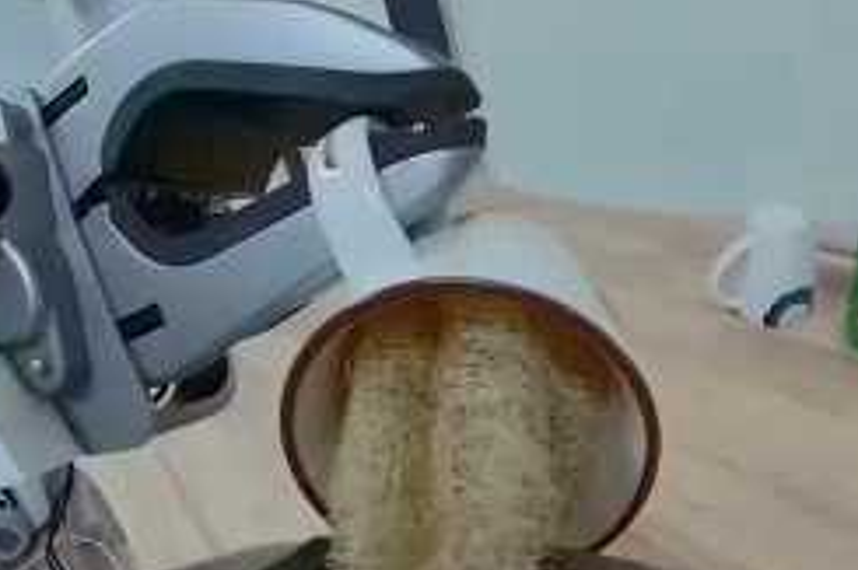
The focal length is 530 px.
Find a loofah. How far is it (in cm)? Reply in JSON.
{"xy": [467, 417], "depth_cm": 10.3}
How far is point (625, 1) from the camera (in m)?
0.84
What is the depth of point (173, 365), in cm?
12.7
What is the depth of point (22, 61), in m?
1.96
